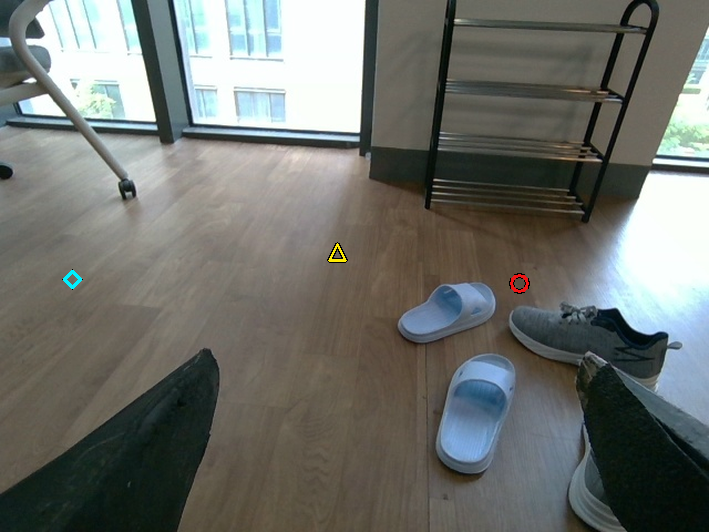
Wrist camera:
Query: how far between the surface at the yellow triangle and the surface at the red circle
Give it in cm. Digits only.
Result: 42.9
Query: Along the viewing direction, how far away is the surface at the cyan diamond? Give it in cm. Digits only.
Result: 99.7
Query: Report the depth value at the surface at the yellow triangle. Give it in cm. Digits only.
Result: 109.3
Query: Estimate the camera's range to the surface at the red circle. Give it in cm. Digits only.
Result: 97.8
